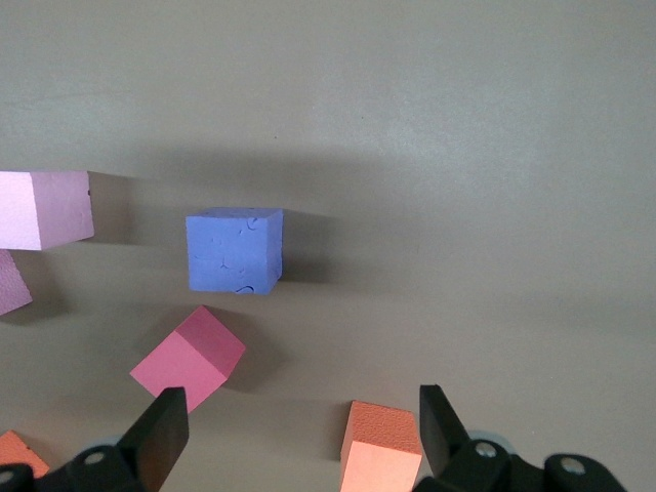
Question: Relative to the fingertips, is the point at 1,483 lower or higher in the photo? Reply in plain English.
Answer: The point at 1,483 is lower in the photo.

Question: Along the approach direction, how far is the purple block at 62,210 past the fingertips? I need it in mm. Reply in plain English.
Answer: Along the tool axis, the purple block at 62,210 sits beyond the tool tip by 168 mm.

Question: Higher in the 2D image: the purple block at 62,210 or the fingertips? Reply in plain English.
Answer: In the 2D image, the purple block at 62,210 appears higher than the fingertips.

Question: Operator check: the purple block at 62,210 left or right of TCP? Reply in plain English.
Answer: Horizontally, the purple block at 62,210 is offset from the gripper to the left.

